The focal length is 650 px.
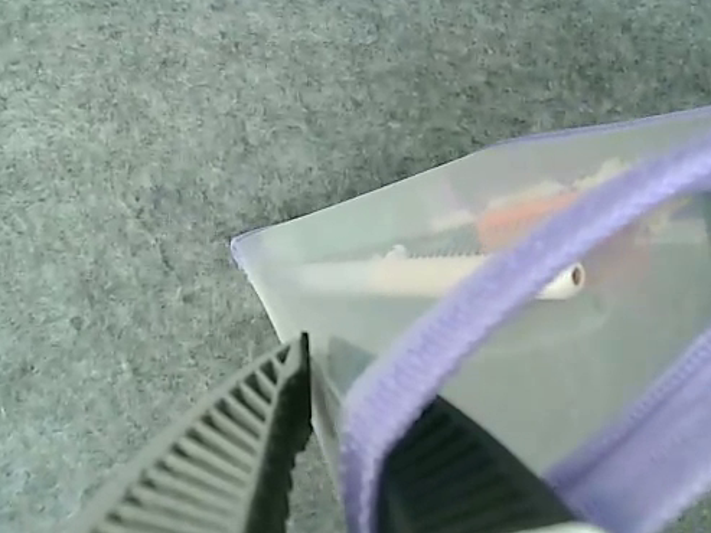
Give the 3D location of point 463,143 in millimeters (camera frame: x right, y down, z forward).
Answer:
(52, -59, 309)

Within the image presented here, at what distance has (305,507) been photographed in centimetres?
28.5

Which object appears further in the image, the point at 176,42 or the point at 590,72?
the point at 590,72

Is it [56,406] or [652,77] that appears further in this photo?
[652,77]

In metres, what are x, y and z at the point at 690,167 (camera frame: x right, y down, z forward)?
(0.051, -0.015, 0.099)

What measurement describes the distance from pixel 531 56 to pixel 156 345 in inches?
8.78

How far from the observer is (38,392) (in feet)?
0.904

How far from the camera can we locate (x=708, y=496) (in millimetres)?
309

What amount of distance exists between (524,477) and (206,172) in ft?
0.759

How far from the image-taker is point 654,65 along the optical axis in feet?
1.068

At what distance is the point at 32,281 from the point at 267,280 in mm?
100

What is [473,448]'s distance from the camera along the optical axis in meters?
0.099

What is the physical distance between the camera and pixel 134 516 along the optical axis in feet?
0.274

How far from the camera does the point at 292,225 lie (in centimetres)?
29.3

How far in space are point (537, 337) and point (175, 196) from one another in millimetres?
172

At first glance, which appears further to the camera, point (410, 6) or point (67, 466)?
point (410, 6)

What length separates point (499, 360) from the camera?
28.6 centimetres
